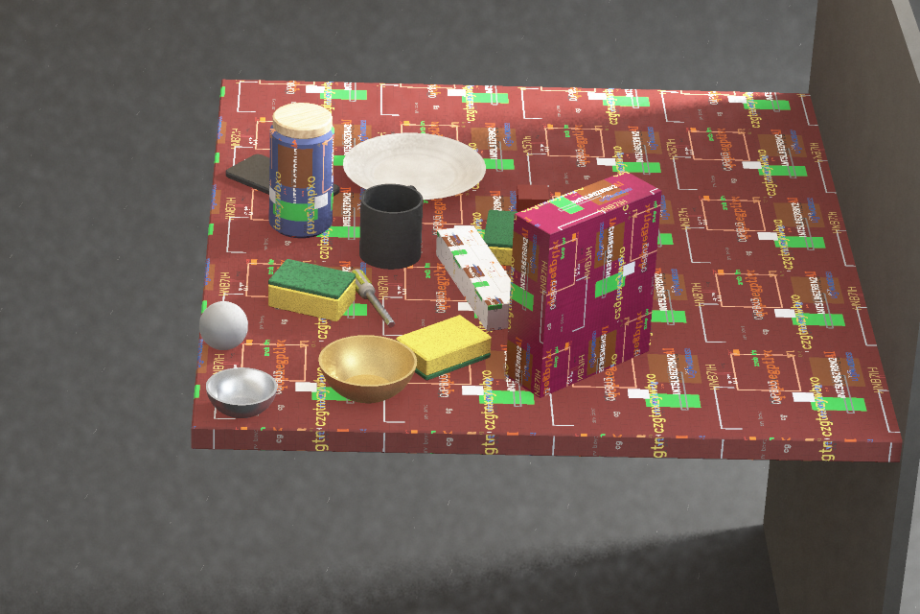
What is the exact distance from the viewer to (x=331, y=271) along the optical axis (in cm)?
382.8

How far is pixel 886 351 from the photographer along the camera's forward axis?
3734 mm

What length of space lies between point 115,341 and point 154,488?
0.432 meters

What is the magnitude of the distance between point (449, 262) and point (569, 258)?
0.326m

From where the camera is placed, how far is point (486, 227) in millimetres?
3948

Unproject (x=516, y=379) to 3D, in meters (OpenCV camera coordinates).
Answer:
(0.064, 0.083, 3.693)

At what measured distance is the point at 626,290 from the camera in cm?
369.3

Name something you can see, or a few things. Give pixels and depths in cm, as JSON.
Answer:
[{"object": "ball", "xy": [223, 325], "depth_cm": 369.8}, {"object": "screwdriver", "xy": [369, 295], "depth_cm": 383.0}]

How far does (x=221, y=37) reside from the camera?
6104mm

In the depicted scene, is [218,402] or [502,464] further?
[502,464]

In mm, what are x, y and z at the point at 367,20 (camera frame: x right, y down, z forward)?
(-178, -552, 6195)

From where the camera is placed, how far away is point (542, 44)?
6.134 metres

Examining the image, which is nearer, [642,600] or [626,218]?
[626,218]

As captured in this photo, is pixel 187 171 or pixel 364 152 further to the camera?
pixel 187 171

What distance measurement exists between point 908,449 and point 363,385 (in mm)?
617

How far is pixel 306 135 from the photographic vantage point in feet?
12.786

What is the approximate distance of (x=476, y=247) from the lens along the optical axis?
3.897 metres

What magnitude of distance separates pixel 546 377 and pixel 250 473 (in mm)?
1233
